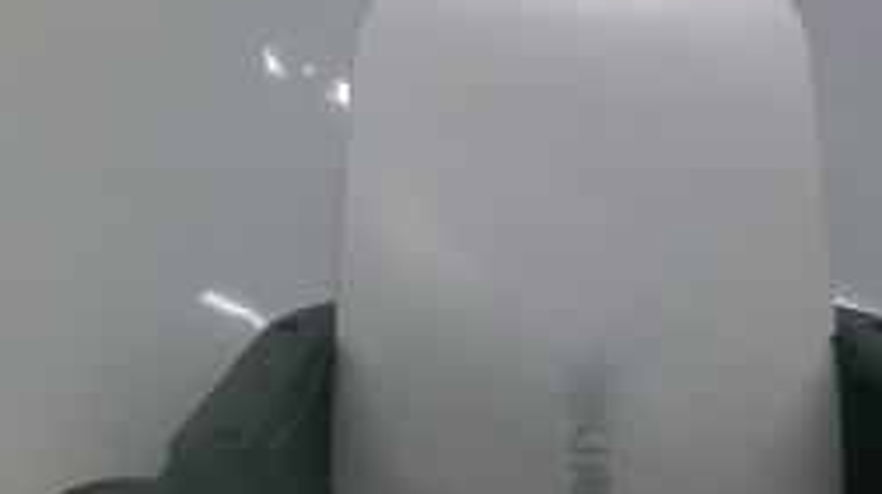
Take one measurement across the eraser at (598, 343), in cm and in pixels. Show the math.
Physical size ≈ 5.7 cm
Edges: (337, 343), (827, 343)
Apparent size = 827 - 337 = 490 px
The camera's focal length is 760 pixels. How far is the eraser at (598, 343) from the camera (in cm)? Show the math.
Depth = focal length · physical size / apparent size = 760 · 5.7 / 490 = 8.8 cm
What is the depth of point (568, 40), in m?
0.096
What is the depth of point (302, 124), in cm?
20.1
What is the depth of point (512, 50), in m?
0.096
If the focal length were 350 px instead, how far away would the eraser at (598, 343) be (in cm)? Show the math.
Depth = focal length · physical size / apparent size = 350 · 5.7 / 490 = 4.1 cm
